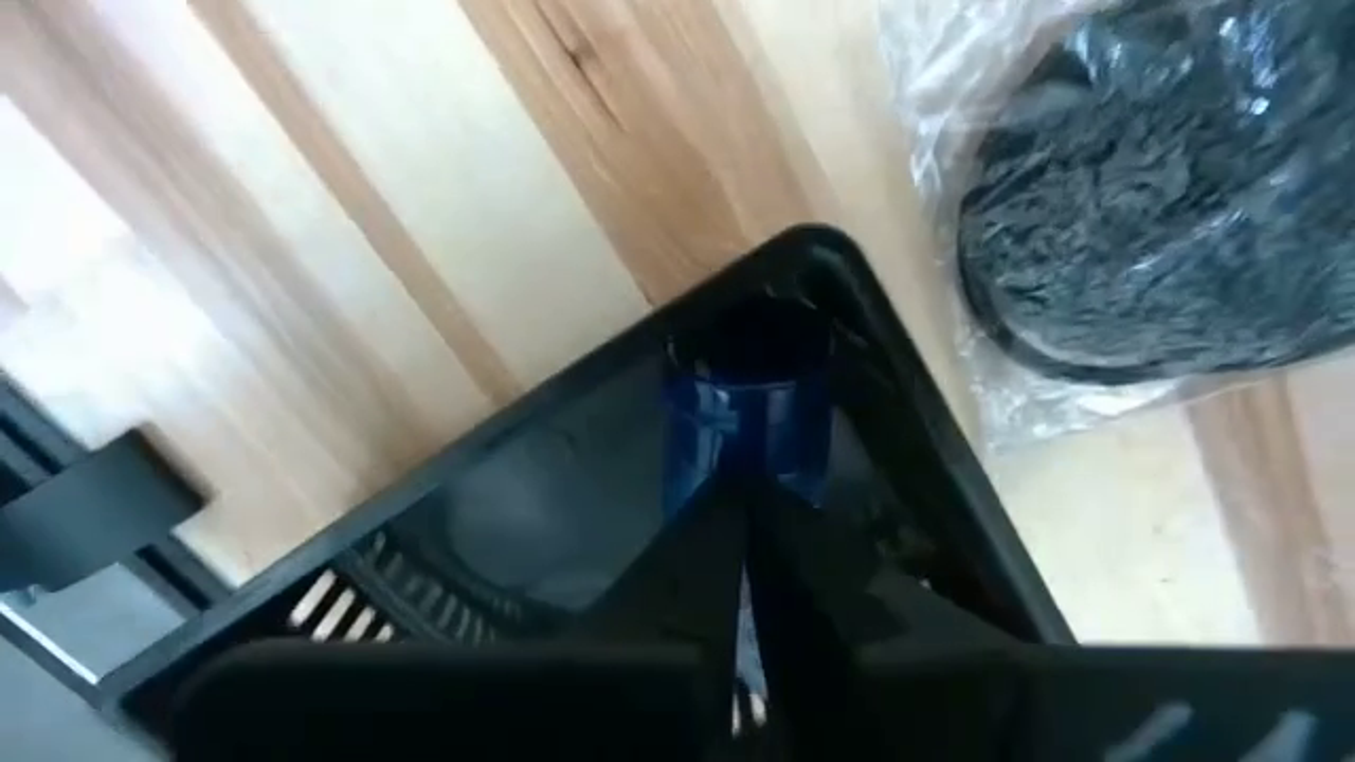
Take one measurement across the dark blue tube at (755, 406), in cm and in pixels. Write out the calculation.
Real size ~ 2.7 cm
Opposite edges: (665, 406), (830, 406)
Size in pixels = 830 - 665 = 165 px
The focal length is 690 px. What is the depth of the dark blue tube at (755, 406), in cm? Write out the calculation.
Depth = focal length * real size / size in pixels = 690 * 2.7 / 165 = 11.3 cm
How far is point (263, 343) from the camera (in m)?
0.15
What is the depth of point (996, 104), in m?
0.12
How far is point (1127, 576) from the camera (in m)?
0.17
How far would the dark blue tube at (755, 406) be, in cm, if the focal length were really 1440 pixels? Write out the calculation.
Depth = focal length * real size / size in pixels = 1440 * 2.7 / 165 = 23.6 cm
